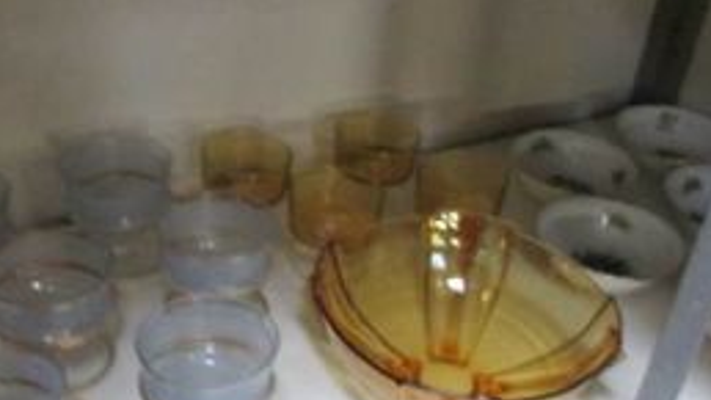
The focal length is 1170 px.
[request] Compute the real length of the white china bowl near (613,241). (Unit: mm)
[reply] Best guess, 120 millimetres.
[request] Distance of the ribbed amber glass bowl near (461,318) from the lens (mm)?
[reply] 868 millimetres, roughly.
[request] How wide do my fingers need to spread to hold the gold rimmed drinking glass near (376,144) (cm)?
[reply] That'd be about 7.7 centimetres.
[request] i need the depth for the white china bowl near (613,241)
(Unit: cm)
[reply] 94.9 centimetres, roughly.
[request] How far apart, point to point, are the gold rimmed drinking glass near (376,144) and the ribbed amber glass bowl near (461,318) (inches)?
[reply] It comes to 7.0 inches.
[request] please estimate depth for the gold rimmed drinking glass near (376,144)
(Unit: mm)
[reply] The gold rimmed drinking glass near (376,144) sits about 963 millimetres away.
